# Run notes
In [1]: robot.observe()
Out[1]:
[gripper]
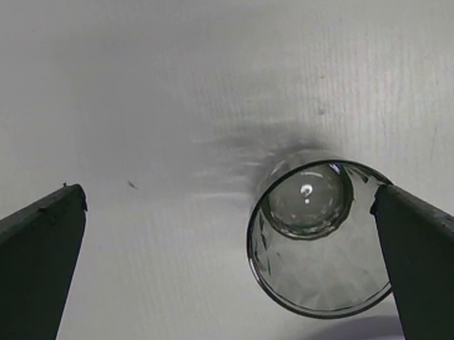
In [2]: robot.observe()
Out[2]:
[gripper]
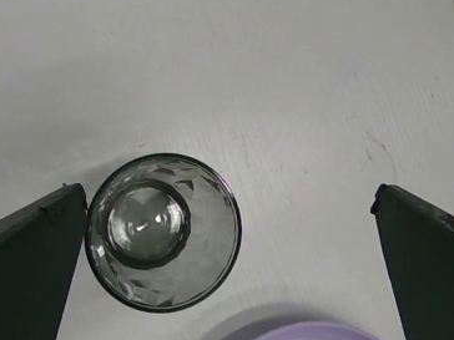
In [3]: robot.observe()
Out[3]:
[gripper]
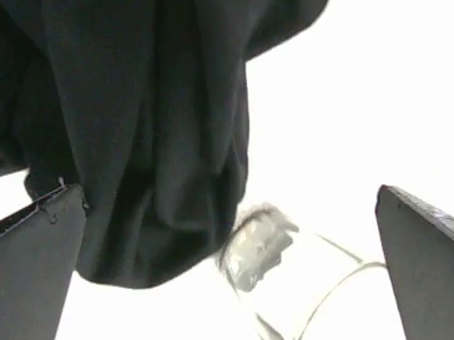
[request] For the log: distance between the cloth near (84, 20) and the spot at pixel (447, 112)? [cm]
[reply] 35.0 cm
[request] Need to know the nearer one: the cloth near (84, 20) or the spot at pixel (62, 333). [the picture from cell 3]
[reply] the cloth near (84, 20)
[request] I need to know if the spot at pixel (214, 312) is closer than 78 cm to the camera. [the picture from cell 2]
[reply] yes
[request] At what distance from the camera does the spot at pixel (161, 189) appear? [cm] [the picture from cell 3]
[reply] 17.3 cm
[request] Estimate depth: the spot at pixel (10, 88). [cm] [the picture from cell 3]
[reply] 17.5 cm
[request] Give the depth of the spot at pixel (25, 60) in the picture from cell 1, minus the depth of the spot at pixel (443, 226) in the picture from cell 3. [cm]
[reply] 20.4 cm
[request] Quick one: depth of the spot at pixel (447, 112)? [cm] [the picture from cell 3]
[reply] 40.6 cm
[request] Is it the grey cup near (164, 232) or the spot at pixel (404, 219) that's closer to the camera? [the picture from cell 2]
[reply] the spot at pixel (404, 219)
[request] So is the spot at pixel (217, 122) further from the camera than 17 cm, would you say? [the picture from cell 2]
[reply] yes
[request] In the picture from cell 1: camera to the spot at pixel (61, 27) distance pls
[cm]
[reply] 30.6 cm
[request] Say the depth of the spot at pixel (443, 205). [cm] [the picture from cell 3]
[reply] 46.5 cm
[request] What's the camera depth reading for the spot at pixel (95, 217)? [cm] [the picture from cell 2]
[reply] 25.4 cm
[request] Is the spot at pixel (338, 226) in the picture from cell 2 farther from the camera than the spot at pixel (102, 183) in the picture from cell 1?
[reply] yes
